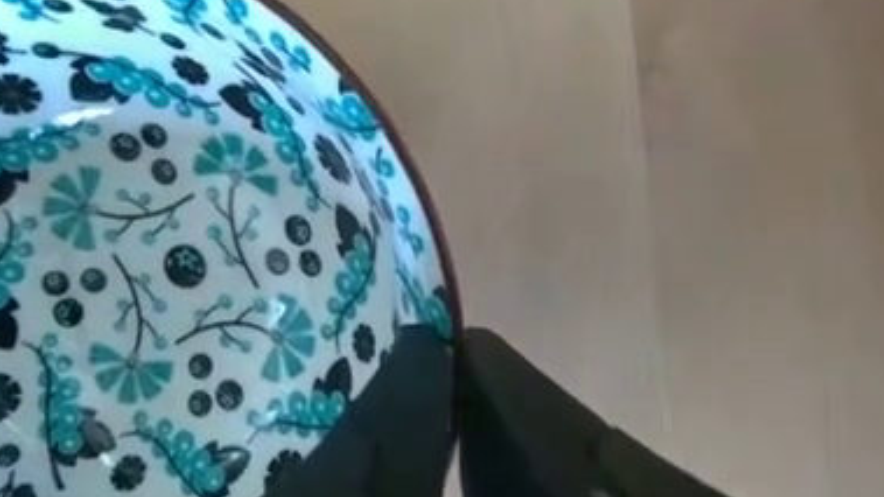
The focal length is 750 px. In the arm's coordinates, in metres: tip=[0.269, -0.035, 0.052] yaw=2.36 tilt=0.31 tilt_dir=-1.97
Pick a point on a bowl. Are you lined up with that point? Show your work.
Bowl: pixel (87, 255)
Spot straight below the gripper: (453, 311)
Error right in the image ≈ -0.071 m
Error up in the image ≈ 0.014 m
Image right, in the arm's axes = (cos(yaw), sin(yaw)) = (cos(2.36), sin(2.36)) = (-0.710, 0.704)
Image up, in the arm's axes = (-sin(yaw), cos(yaw)) = (-0.704, -0.710)
Move = error right × image right + error up × image up = -0.071 × (-0.710, 0.704) + 0.014 × (-0.704, -0.710) = (0.041, -0.060) m
New position = tip + move = (0.269, -0.035) + (0.041, -0.060) = (0.310, -0.095) m
Length of the move = √(0.041² + (-0.060)²) = 0.073 m
Lined up (within 0.02 m)? 0.073 ≥ 0.02, so no
